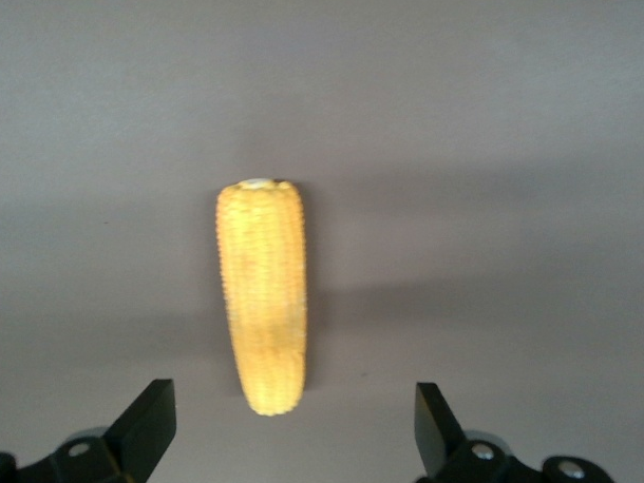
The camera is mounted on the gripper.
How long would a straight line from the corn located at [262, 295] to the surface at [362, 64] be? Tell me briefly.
Just about 15.4 cm.
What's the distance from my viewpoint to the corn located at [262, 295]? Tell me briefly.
It's roughly 24.1 cm from the lens.
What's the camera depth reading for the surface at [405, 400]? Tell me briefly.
The surface at [405, 400] sits about 31.0 cm away.
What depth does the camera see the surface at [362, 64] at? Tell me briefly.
25.1 cm, roughly.
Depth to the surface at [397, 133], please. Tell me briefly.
The camera is 26.1 cm from the surface at [397, 133].
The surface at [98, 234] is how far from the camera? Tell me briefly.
Depth: 27.6 cm.
